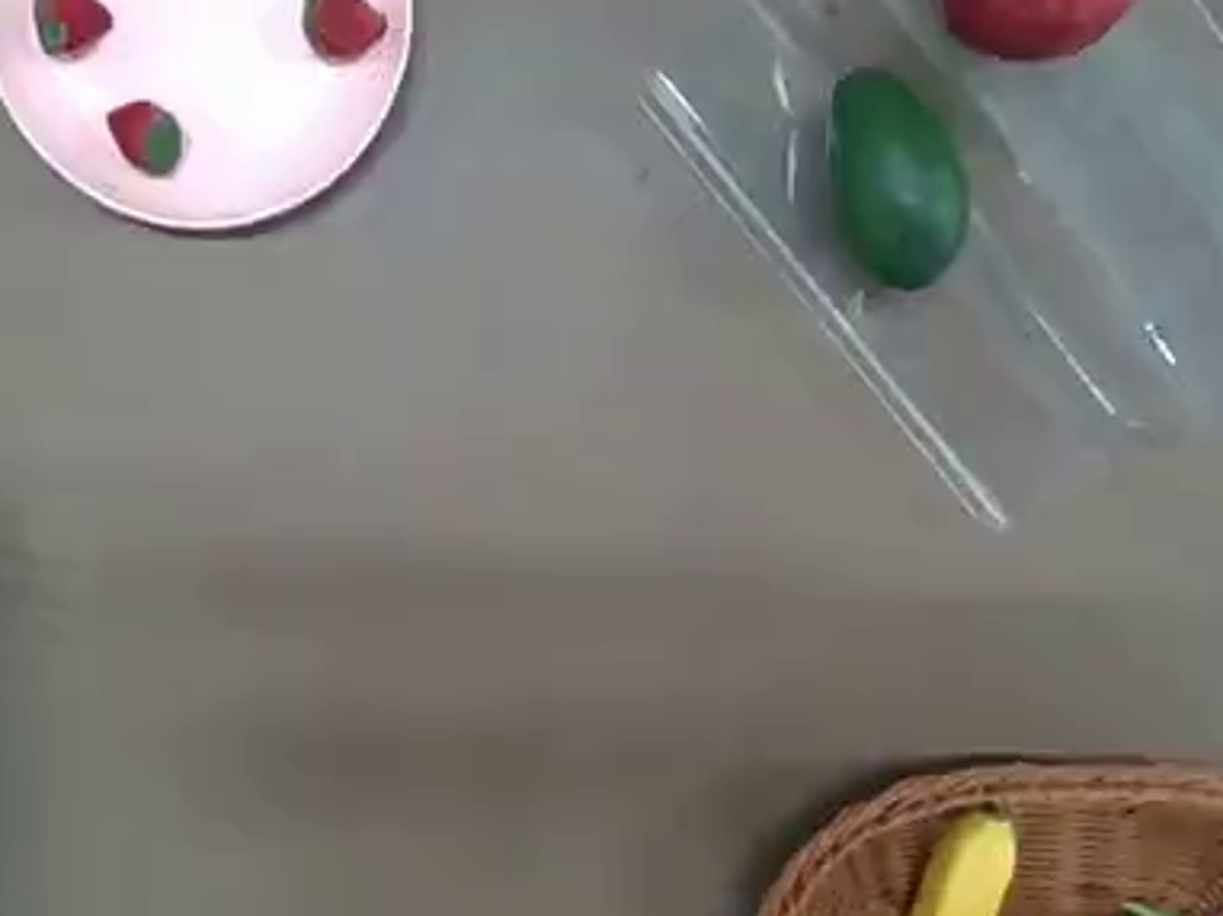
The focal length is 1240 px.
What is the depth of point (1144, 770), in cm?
62.8
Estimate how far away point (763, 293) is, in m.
0.621
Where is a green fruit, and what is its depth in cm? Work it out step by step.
Location: (894, 168)
Edges: (886, 73), (910, 289)
Size in the image = √((910 − 886)² + (289 − 73)²) = 217 px
Real size ≈ 9.4 cm
Depth = focal length × real size / size in the image = 1240 × 9.4 / 217 = 53.7 cm
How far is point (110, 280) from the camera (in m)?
0.608
